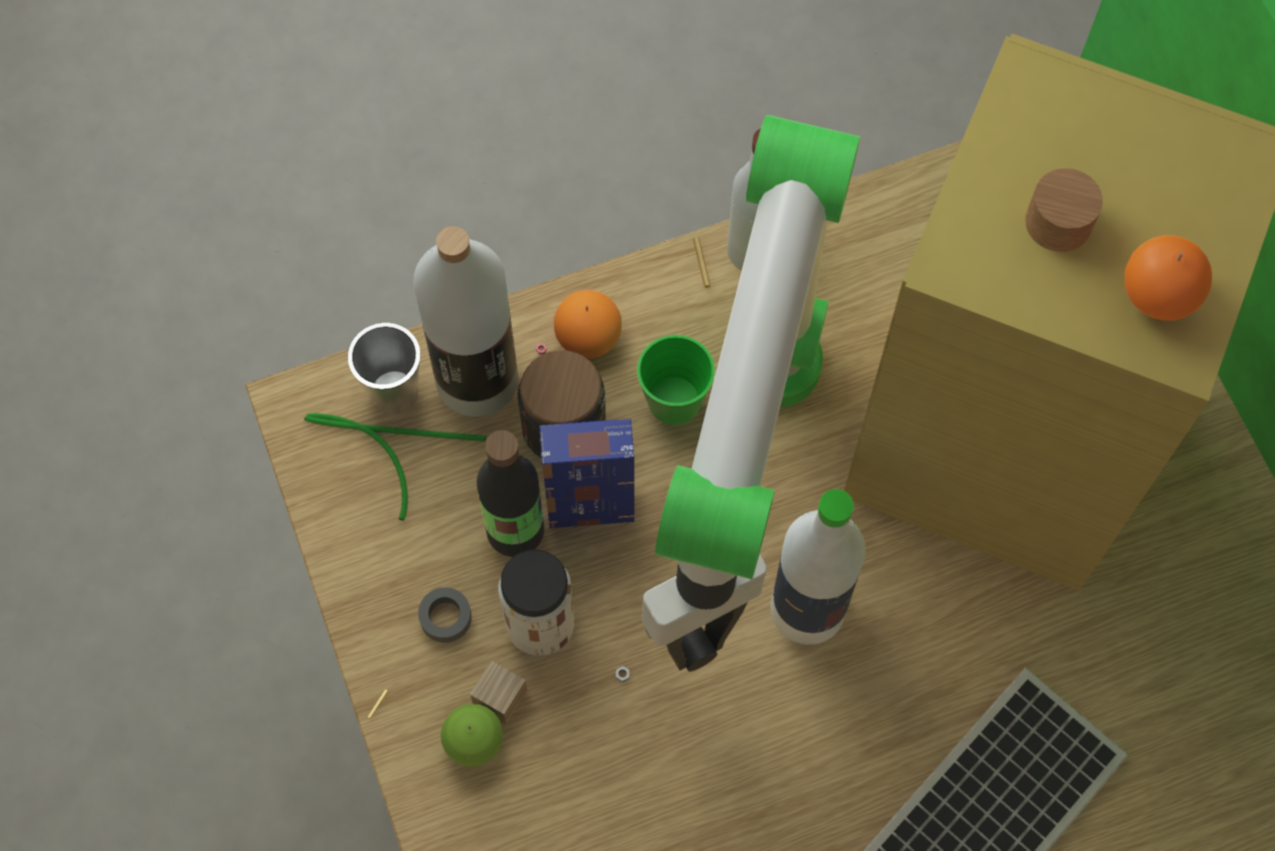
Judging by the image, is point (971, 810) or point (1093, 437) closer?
point (1093, 437)

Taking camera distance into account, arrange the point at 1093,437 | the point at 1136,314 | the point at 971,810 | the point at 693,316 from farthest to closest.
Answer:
the point at 693,316
the point at 971,810
the point at 1093,437
the point at 1136,314

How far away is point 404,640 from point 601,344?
14.47 inches

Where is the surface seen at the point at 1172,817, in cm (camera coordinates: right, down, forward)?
(52.2, 38.2, 191.4)

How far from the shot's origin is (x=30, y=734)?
273.0 cm

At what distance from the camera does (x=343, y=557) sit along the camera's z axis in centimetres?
201.5

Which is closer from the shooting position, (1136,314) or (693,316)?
(1136,314)

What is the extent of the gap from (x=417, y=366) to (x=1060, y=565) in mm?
678

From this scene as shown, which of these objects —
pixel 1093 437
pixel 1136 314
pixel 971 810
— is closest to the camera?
pixel 1136 314

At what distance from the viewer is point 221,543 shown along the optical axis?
2839 millimetres

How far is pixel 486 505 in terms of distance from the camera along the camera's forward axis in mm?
1898

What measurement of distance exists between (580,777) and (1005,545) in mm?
485

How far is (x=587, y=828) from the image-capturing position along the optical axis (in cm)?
190.9

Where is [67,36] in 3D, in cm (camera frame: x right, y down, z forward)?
(-92.1, -62.8, 317.3)

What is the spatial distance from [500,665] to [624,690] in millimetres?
127

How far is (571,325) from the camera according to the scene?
2.050 m

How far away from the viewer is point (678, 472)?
152.3 centimetres

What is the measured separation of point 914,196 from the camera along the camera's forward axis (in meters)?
2.180

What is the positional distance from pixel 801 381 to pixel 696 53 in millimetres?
1241

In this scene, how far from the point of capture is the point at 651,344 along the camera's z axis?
6.635 feet

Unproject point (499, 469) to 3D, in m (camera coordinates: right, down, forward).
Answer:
(-0.129, 0.041, 1.832)

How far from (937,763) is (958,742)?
29 millimetres
